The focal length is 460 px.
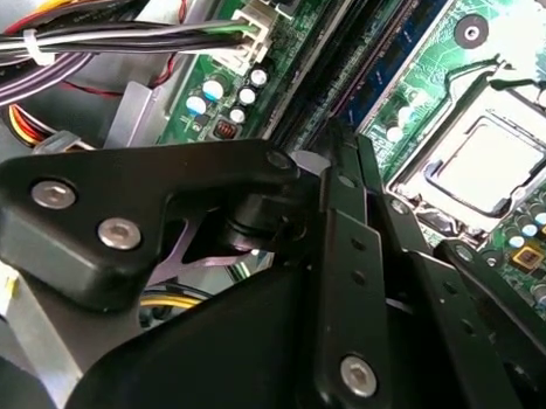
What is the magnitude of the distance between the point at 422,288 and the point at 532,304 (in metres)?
0.16

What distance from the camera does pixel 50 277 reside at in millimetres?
73

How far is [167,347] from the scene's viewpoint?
65mm

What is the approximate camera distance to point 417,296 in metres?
0.09

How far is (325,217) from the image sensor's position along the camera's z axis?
0.324ft

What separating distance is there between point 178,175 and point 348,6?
96 mm

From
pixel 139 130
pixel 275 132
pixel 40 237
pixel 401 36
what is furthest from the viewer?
pixel 139 130

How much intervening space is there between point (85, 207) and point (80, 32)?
0.07 metres

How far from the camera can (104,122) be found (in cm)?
21.6

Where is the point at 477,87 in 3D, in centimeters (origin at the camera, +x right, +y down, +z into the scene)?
(7.6, -4.4, 16.5)

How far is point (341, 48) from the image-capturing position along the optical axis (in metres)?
0.16

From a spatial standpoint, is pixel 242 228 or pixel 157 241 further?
pixel 242 228

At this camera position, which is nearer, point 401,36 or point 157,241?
point 157,241

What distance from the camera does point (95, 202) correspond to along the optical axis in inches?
3.09

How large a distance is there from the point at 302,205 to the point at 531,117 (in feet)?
0.36

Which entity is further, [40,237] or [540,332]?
[540,332]

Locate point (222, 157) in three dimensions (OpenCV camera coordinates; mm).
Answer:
(-11, -11, 105)

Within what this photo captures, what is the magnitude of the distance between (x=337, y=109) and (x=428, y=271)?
3.80 inches

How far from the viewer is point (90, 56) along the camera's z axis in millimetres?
141

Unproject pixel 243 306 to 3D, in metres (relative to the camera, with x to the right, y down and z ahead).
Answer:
(-0.005, 0.017, 0.077)

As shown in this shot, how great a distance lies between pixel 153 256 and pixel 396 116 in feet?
0.43

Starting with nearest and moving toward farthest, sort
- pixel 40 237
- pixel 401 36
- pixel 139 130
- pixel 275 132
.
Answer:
pixel 40 237
pixel 401 36
pixel 275 132
pixel 139 130

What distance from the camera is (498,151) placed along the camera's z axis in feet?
0.57
